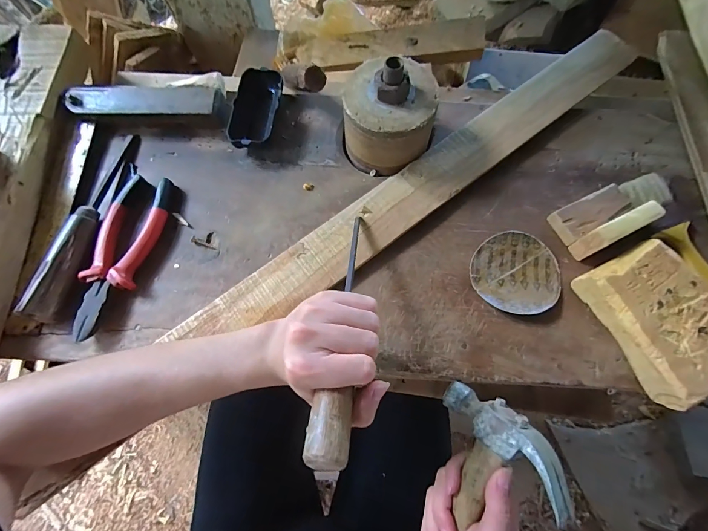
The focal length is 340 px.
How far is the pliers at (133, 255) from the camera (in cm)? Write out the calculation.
Edges: (162, 178), (82, 341)
Real size across the line of sight: about 19.7 cm
Apparent size = sqrt((162 - 82)^2 + (341 - 178)^2) = 182 px
Distance = focal length * real size / apparent size = 340 * 19.7 / 182 = 36.8 cm
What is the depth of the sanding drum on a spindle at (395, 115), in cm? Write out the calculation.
Edges: (391, 56), (391, 175)
Real size across the line of sight: about 13.0 cm
Apparent size = 175 - 56 = 119 px
Distance = focal length * real size / apparent size = 340 * 13.0 / 119 = 37.1 cm
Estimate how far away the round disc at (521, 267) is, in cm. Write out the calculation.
Edges: (469, 273), (560, 273)
Real size across the line of sight: about 9.7 cm
Apparent size = 560 - 469 = 91 px
Distance = focal length * real size / apparent size = 340 * 9.7 / 91 = 36.2 cm
